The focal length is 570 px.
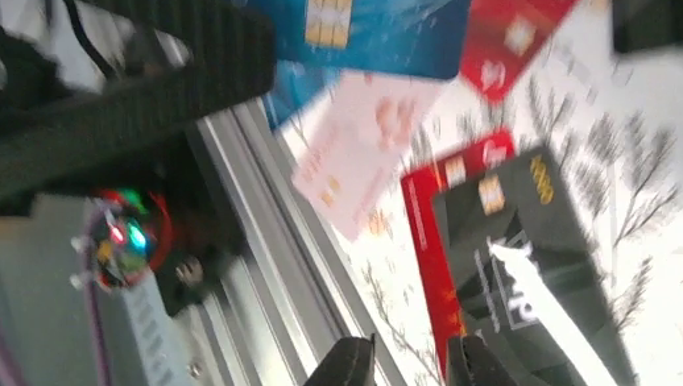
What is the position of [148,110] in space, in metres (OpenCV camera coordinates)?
(-0.034, -0.015, 0.104)

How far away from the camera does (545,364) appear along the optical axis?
0.185 metres

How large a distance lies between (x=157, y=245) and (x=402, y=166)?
0.164 metres

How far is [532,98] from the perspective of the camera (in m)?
0.198

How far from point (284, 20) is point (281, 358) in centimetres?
20.2

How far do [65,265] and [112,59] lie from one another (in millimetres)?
156

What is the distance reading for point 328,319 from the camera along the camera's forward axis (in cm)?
26.1

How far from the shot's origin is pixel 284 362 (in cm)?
27.5

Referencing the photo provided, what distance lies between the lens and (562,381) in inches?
7.13

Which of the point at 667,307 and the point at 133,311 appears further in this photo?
the point at 133,311

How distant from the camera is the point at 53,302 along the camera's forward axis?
45.3 centimetres

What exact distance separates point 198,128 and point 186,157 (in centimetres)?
2.0

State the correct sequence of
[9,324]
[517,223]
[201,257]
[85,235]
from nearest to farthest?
[517,223] → [201,257] → [85,235] → [9,324]

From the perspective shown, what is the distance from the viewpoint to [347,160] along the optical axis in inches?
10.28

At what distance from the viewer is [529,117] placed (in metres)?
0.198

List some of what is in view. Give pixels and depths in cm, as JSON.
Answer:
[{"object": "pale pink card", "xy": [365, 153], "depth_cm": 25.3}, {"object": "metal rail", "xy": [273, 240], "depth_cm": 29.2}, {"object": "black Vip card", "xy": [538, 261], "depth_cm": 19.0}]

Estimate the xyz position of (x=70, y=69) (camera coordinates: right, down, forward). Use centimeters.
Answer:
(-21.4, -9.9, 47.0)
